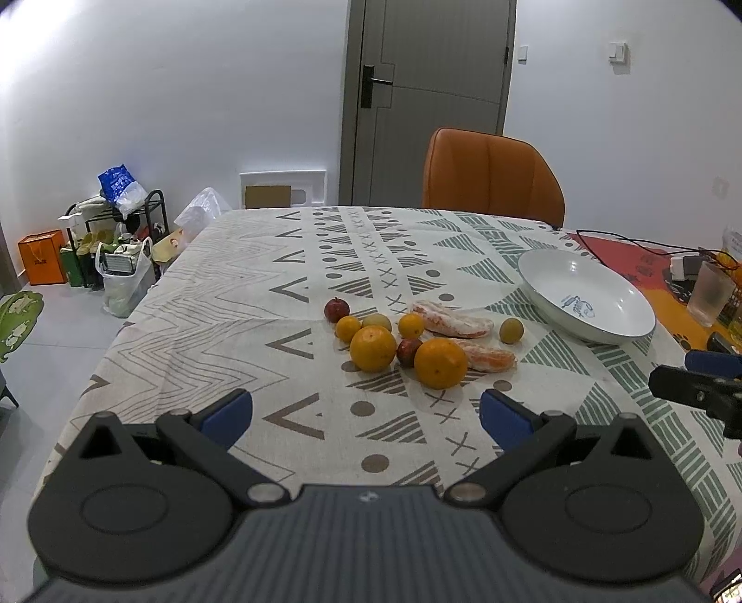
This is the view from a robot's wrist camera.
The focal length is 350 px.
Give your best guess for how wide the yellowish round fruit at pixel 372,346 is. roughly 3.9 centimetres
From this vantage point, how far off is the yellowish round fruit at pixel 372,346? roughly 27.7 centimetres
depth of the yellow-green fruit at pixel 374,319 roughly 31.8 centimetres
